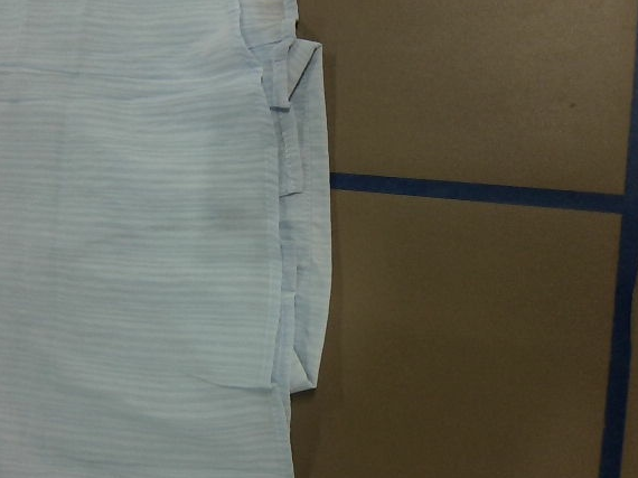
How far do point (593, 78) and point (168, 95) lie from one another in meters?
0.249

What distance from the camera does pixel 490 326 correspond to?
0.278m

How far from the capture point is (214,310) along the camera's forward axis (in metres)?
0.305

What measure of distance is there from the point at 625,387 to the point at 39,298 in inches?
13.44

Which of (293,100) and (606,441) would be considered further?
(293,100)

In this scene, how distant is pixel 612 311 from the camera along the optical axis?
0.873 feet

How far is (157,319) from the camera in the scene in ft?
1.024

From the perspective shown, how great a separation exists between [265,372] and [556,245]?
0.563 feet

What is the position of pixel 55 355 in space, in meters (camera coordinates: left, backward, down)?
(0.165, -0.325, 0.073)

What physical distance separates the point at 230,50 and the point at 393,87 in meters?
0.104

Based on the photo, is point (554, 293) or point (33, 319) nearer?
point (554, 293)

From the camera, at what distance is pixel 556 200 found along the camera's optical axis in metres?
0.276

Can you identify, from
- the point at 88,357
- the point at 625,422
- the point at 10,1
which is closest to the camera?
the point at 625,422

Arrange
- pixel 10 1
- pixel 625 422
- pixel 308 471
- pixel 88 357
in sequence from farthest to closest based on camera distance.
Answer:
1. pixel 10 1
2. pixel 88 357
3. pixel 308 471
4. pixel 625 422

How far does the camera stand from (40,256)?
331 mm

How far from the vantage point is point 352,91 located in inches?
11.89

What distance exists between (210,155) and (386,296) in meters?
0.136

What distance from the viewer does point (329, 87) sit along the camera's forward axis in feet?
1.001

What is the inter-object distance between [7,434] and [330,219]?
0.244 m

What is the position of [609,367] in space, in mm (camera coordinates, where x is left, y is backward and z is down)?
(-148, -264, 66)

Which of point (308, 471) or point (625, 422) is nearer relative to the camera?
point (625, 422)

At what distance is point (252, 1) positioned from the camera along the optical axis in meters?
0.318

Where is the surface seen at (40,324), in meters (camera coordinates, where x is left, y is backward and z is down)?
(0.176, -0.329, 0.054)
